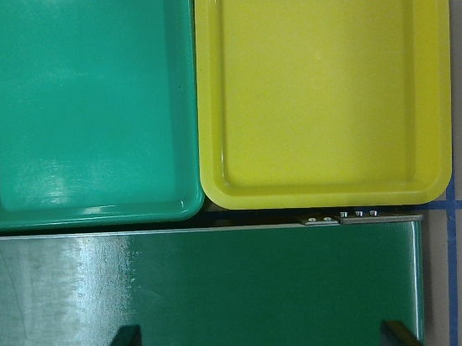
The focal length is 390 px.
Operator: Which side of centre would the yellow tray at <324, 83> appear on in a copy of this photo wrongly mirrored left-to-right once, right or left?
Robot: left
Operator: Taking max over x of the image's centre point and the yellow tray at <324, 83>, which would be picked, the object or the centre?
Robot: the object
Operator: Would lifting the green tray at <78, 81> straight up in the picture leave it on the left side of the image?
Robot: yes
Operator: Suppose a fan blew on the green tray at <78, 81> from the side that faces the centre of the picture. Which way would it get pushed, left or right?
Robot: left
